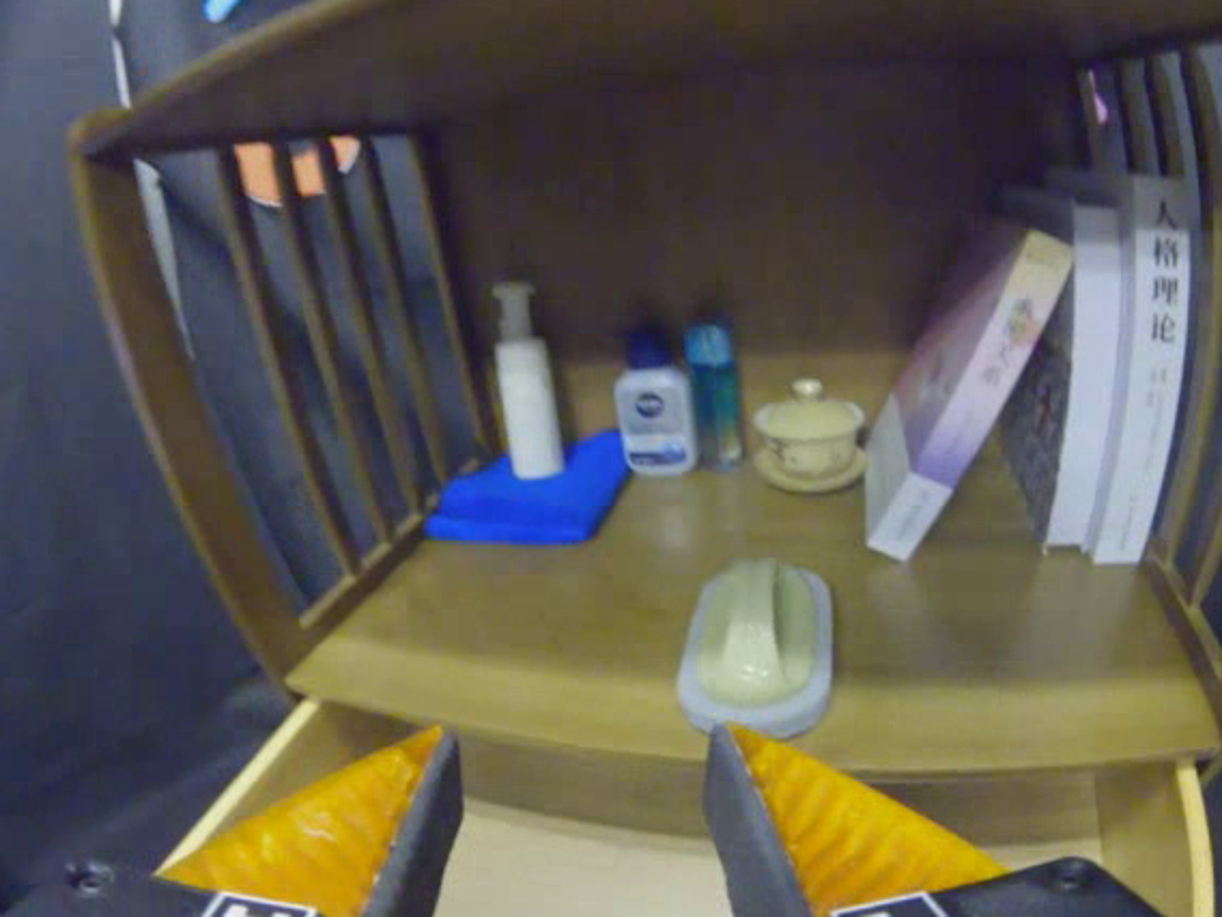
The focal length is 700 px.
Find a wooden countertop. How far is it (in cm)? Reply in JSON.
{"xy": [988, 670], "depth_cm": 30.5}
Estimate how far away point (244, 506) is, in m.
0.360
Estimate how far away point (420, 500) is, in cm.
54.8
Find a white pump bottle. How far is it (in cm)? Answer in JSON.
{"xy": [526, 384], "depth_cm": 57.3}
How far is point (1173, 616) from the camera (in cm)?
28.5
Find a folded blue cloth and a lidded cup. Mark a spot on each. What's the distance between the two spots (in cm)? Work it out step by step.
Folded blue cloth: pixel (536, 500), depth ≈ 53.1 cm
Lidded cup: pixel (810, 433), depth ≈ 48.6 cm
Offset across the image ≈ 20.8 cm
Depth offset = 53.1 - 48.6 = 4.5 cm
Straight-line distance = √(offset across the image² + depth offset²) = √(20.8² + 4.5²) = 21.3 cm
